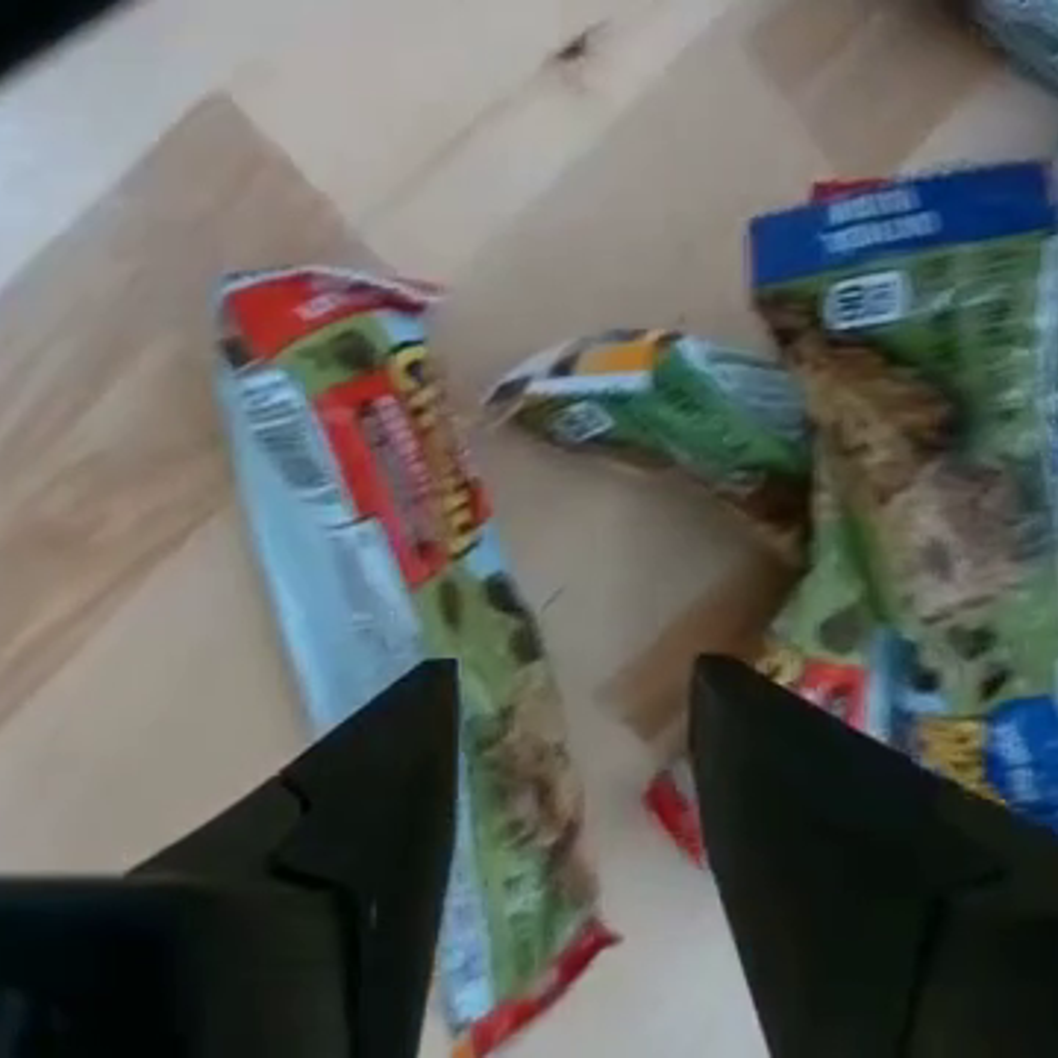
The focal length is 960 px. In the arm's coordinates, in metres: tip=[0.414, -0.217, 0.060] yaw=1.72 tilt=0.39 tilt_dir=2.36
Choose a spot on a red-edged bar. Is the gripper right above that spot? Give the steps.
Red-edged bar: pixel (386, 589)
Going straight down, the gripper lands at: (478, 632)
Error right in the picture: about -0.015 m
Error up in the picture: about 0.007 m
Picture right, in the arm's axes = (cos(yaw), sin(yaw)) = (cos(1.72), sin(1.72)) = (-0.149, 0.989)
Picture up, in the arm's axes = (-sin(yaw), cos(yaw)) = (-0.989, -0.149)
Move = error right * picture right + error up * picture up = -0.015 * (-0.149, 0.989) + 0.007 * (-0.989, -0.149) = (-0.005, -0.016) m
Goal = tip + move = (0.414, -0.217) + (-0.005, -0.016) = (0.409, -0.233) m
Length of the move = sqrt((-0.005)^2 + (-0.016)^2) = 0.017 m
Lined up (within 0.02 m)? 0.017 < 0.02, so yes
